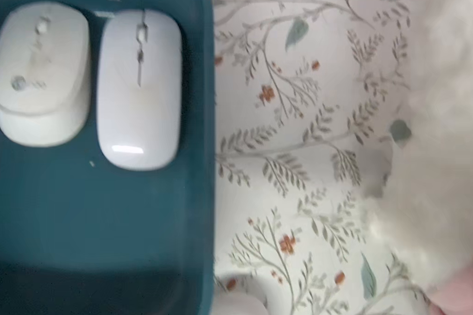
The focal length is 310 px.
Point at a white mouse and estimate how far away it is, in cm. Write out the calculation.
Position in the image: (138, 67)
Edge pixels: (137, 170), (140, 10)
Apparent size = √((140 − 137)² + (170 − 10)²) = 160 px
Physical size ≈ 11.1 cm
Depth = focal length × physical size ÷ apparent size = 310 × 11.1 ÷ 160 = 21.5 cm
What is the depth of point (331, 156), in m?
0.26
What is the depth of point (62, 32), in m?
0.22
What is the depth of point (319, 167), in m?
0.26
